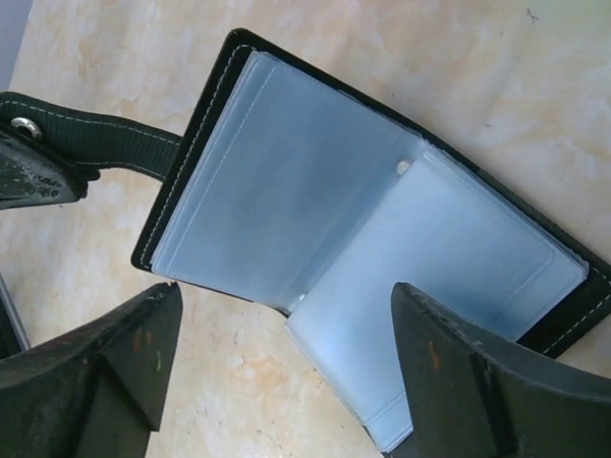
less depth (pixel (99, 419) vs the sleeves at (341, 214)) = pixel (99, 419)
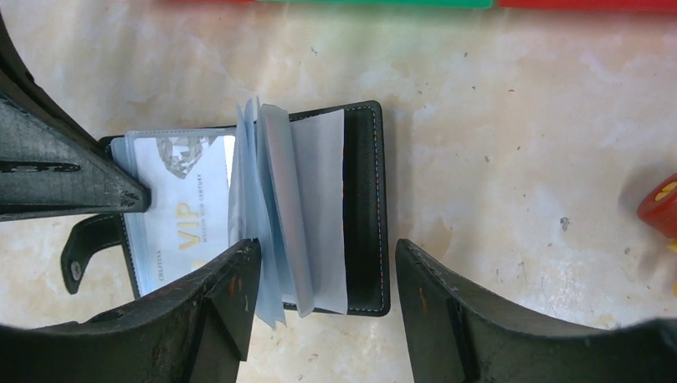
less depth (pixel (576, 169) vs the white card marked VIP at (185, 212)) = pixel (576, 169)
